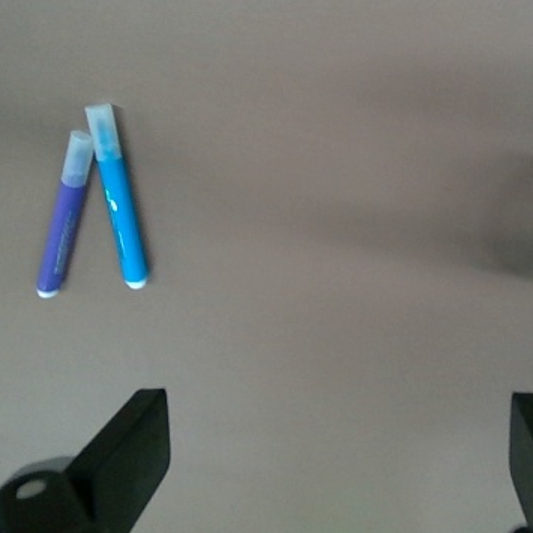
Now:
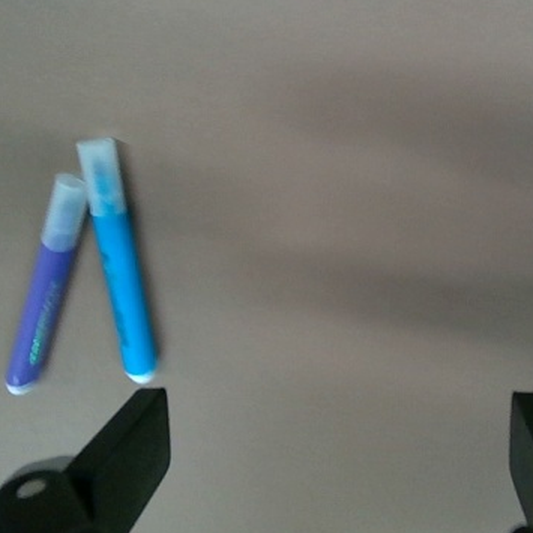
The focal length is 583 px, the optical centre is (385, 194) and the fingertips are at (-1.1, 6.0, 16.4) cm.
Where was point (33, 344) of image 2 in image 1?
[56, 258]
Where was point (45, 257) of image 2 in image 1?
[64, 192]
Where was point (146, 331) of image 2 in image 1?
[139, 249]
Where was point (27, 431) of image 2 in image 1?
[52, 325]
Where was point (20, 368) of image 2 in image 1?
[47, 277]
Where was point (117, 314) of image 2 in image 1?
[117, 236]
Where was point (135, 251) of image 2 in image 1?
[130, 187]
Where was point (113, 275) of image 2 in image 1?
[113, 206]
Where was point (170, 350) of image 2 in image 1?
[158, 264]
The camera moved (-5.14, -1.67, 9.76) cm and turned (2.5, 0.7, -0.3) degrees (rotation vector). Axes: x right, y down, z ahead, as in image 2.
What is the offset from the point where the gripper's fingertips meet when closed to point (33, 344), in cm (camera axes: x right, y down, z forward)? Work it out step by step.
Match in image 1: (56, 258)
Lens distortion: small
Without the rotation = (56, 258) rotated by (-2.5, -0.7, 0.3) degrees = (44, 283)
Shift in y = 283 - 344 = -61 px
Pixels from centre = 283 - 194 = 89 px
Depth = (focal length × move down - pixels from centre × move ahead) / shift = (583 × (-1.67) - 89 × 9.76) / (-61) = (-973.61 - 868.64) / (-61) = -1842.25 / (-61) = 30.2 cm
Right of the camera ≈ -18.4 cm
Down from the camera ≈ 7.9 cm
Offset = (right, down, depth) - fingertips = (-18.4, 7.9, 30.2) - (-1.1, 6.0, 16.4) = (-17.3, 1.9, 13.8) cm
Would closing now pinch that exact spot? no
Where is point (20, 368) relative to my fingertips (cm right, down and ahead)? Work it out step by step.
Match in image 1: (47, 277)
Lens distortion: small
Without the rotation = (47, 277) rotated by (-2.5, -0.7, 0.3) degrees = (34, 302)
Shift in y = 302 - 368 = -66 px
Pixels from centre = 302 - 194 = 108 px
Depth = (focal length × move down - pixels from centre × move ahead) / shift = (583 × (-1.67) - 108 × 9.76) / (-66) = (-973.61 - 1054.08) / (-66) = -2027.69 / (-66) = 30.7 cm
Right of the camera ≈ -19.5 cm
Down from the camera ≈ 9.3 cm
Offset = (right, down, depth) - fingertips = (-19.5, 9.3, 30.7) - (-1.1, 6.0, 16.4) = (-18.4, 3.3, 14.3) cm
Would closing now pinch that exact spot? no
